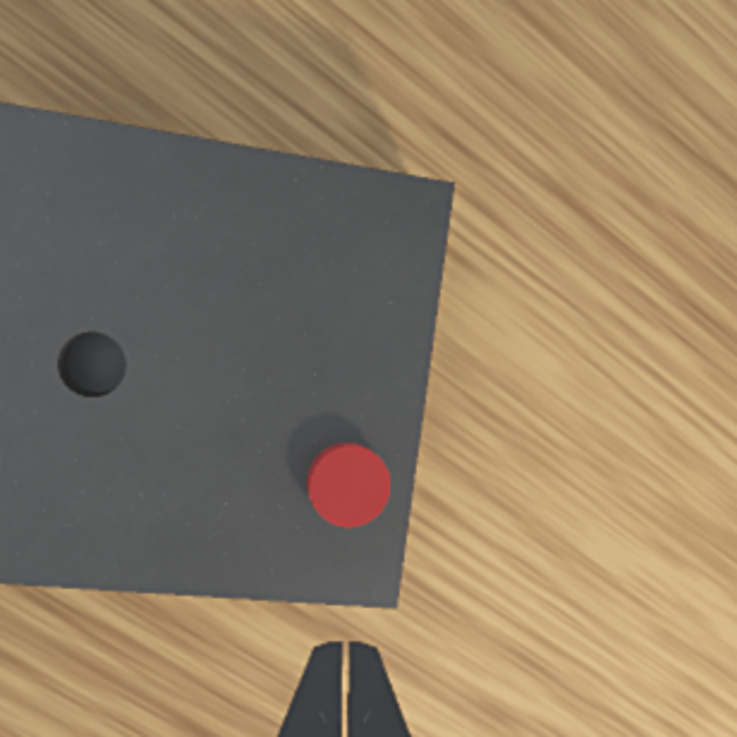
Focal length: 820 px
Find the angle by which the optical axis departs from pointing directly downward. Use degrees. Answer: 13
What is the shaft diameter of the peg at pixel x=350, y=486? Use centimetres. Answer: 3
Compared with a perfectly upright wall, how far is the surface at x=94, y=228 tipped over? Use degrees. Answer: 90
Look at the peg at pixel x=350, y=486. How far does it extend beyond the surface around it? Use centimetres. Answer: 1
